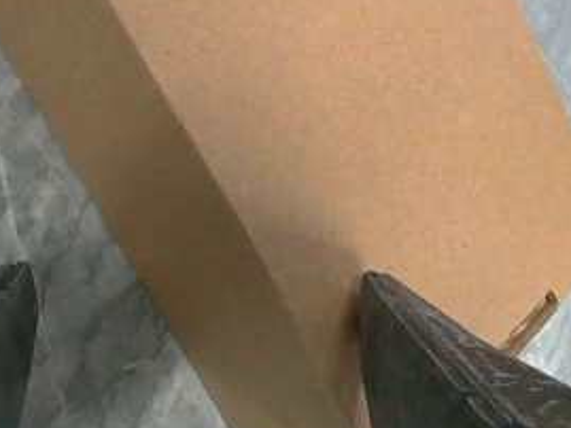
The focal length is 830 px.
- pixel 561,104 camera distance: 19.1 cm
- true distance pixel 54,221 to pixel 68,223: 0.3 cm
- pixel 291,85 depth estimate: 14.8 cm
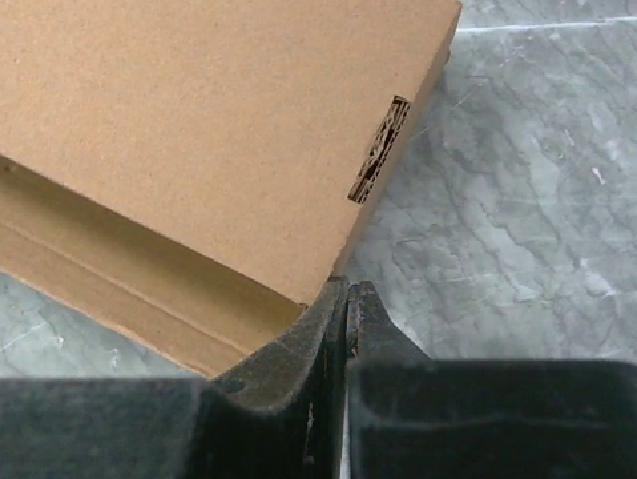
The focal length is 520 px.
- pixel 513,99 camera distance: 18.1 cm
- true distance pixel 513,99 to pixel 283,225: 10.3 cm
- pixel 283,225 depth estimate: 13.5 cm
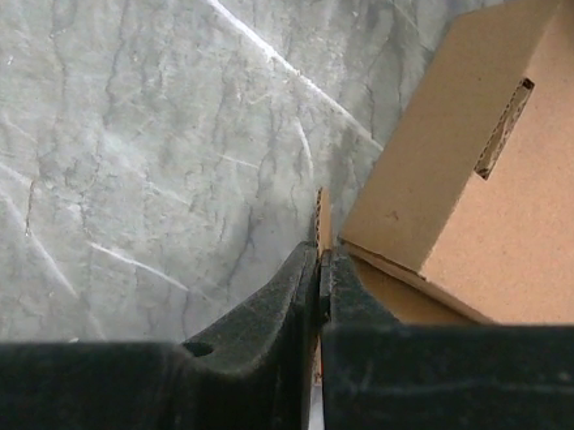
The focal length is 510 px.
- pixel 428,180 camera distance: 14.8 cm
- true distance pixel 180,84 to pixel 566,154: 11.4 cm
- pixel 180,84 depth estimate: 15.2 cm
